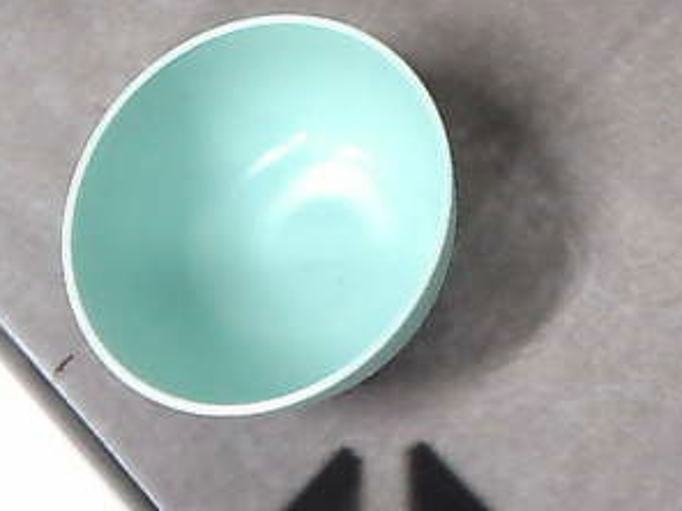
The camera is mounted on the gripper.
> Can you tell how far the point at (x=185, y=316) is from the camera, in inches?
~13.1 inches
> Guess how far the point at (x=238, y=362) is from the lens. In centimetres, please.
~32.1 centimetres
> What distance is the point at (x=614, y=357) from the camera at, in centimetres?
~30.4 centimetres
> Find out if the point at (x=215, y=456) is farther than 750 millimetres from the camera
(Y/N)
N
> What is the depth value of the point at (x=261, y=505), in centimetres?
~33.1 centimetres
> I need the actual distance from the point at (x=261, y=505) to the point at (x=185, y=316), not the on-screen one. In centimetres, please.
~6.4 centimetres
